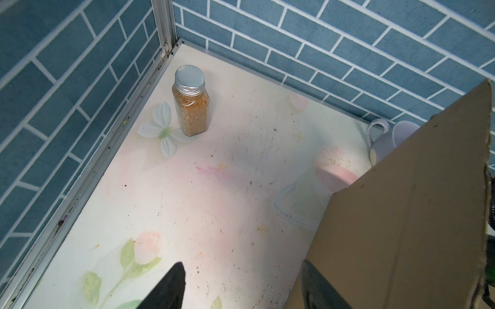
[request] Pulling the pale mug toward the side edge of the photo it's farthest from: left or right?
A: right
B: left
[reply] B
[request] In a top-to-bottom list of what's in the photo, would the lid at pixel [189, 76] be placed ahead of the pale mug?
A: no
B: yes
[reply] B
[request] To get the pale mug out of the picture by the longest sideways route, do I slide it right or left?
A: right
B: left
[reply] B
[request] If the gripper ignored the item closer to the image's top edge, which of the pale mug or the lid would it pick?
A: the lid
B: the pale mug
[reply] B
